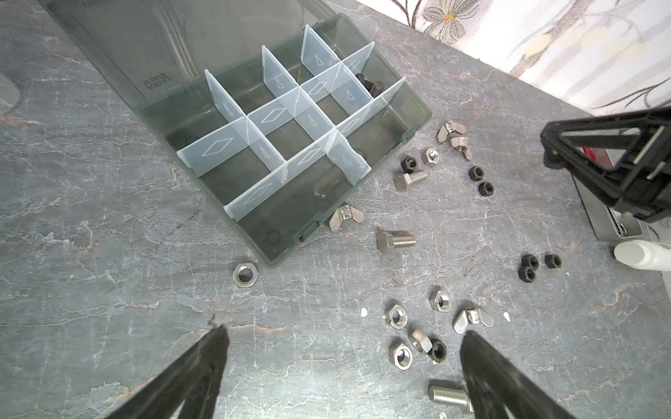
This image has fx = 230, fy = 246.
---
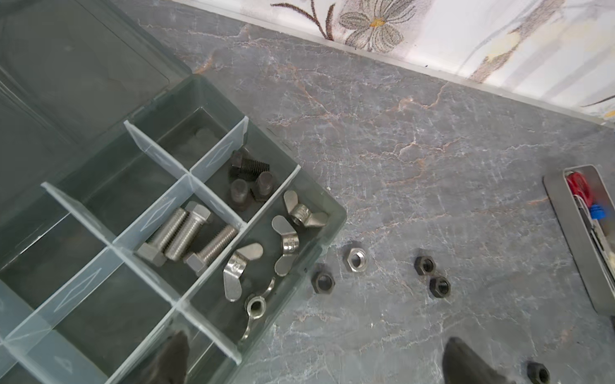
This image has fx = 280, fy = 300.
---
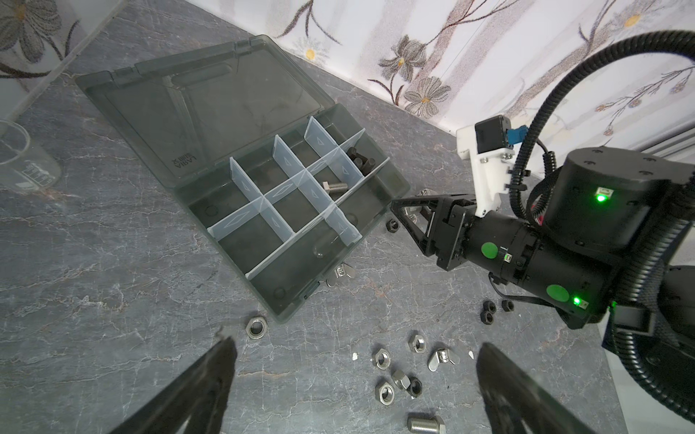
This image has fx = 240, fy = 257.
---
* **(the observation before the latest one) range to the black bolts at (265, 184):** 0.261 metres
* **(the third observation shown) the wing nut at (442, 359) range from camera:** 0.383 metres
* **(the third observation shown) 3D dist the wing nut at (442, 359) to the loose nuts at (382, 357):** 0.102 metres
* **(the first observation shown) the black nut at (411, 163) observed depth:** 0.357 metres
